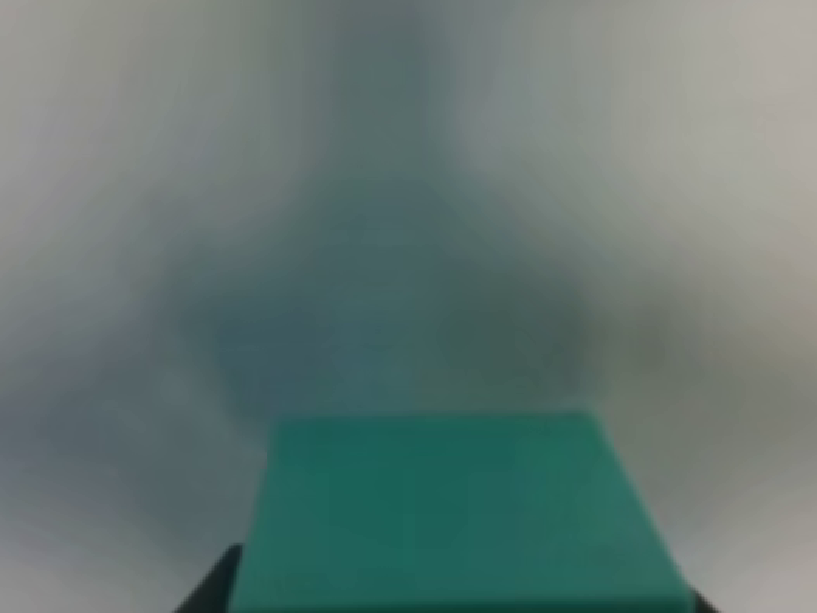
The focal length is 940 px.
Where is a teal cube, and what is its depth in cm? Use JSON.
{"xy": [503, 599], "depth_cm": 8.5}
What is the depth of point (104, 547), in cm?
13.7
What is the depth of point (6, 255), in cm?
12.2
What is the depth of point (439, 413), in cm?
13.2
